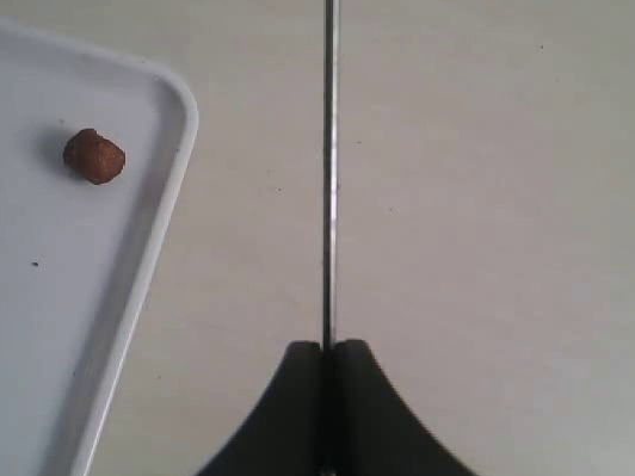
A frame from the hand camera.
**Estimate how far from the lens the point at [154, 25] is.
A. 30.8cm
B. 14.7cm**
A

**Kindly provide the distance between the point at [498, 402] and the point at [296, 369].
A. 31.3cm
B. 45.3cm
C. 65.4cm
D. 21.7cm**
D

**How far from the camera would you say the point at [18, 127] is?
A. 27.7cm
B. 15.4cm**
A

**If you measured straight from the point at [318, 54] to the point at [154, 25] with a ruler, what would you get?
A. 8.7cm
B. 4.5cm
C. 16.9cm
D. 2.3cm**
A

**What depth does the camera see the point at [404, 84] at?
A. 7.0cm
B. 32.7cm
C. 15.1cm**
B

